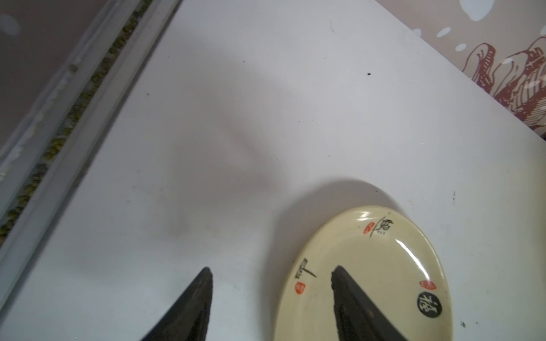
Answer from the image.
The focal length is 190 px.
What's the camera's distance to pixel column 358, row 151, in centimetres? Leave out the unit.
16.6
Which one is closer to the lens, pixel column 472, row 230 or pixel column 177, row 232, in this image?
pixel column 177, row 232
Camera distance of pixel column 59, row 79, in centimetres? Leave out the unit.
14.2
